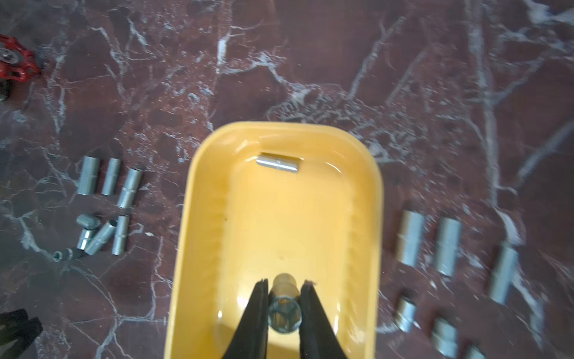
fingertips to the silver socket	16 mm
